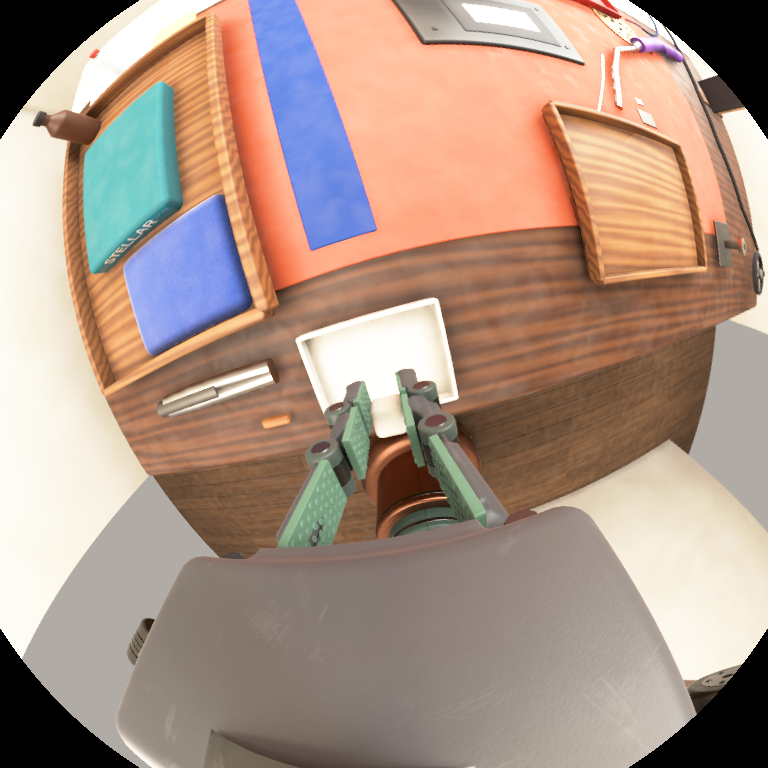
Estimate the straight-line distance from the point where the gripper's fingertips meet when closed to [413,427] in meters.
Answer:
0.056

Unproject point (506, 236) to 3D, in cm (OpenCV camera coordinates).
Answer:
(14.8, -17.8, 27.6)

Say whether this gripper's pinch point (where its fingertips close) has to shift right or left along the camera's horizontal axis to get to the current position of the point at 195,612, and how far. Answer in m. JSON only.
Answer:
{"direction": "left", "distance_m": 0.037}

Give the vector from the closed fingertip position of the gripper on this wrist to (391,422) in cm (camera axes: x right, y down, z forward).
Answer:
(0.5, 1.2, 0.2)

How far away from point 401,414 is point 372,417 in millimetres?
18

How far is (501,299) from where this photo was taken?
30.5cm

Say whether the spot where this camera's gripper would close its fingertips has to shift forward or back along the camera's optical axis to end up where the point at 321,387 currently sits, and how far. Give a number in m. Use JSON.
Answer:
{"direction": "forward", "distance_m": 0.157}

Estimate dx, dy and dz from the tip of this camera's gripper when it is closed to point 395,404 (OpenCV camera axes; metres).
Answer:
(0.007, 0.000, 0.001)

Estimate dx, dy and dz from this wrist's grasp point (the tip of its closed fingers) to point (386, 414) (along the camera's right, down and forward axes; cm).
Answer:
(0.1, 0.6, 0.0)

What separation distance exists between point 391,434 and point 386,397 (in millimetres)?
25

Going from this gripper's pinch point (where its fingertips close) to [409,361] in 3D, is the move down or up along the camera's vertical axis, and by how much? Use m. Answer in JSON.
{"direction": "up", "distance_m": 0.039}

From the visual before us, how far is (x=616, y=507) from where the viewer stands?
3.714 feet

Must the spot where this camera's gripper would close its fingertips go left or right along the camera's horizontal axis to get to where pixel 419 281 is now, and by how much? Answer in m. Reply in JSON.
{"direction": "right", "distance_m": 0.041}

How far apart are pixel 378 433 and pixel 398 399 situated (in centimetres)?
2.6

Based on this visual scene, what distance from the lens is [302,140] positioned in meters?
0.224

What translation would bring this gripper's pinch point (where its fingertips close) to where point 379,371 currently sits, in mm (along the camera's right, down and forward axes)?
(-6, -27, 156)

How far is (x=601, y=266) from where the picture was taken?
0.799 feet

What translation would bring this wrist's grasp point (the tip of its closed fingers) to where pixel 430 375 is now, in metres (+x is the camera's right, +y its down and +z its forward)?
(0.056, -0.023, 0.158)

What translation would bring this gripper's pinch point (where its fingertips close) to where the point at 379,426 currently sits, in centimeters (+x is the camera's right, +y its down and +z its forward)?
(-0.3, 1.4, 0.3)

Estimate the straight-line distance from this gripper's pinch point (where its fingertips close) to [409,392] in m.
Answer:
0.029
